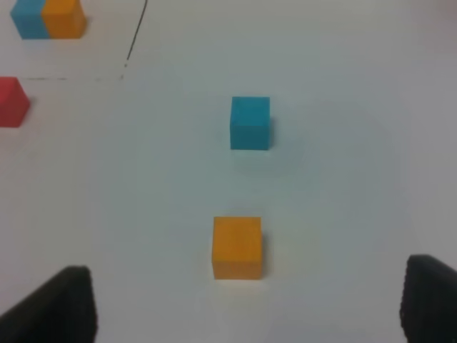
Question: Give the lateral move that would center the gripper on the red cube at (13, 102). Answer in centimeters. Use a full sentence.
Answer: Measured sideways from the fingers, the position of the red cube at (13, 102) is 19.8 cm to the left.

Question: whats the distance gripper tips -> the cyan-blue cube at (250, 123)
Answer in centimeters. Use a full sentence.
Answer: Right now, the cyan-blue cube at (250, 123) is 27.7 cm from the gripper tips.

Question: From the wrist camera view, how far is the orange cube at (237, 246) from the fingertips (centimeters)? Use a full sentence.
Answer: The Euclidean distance from the gripper fingertips to the orange cube at (237, 246) is 20.1 cm.

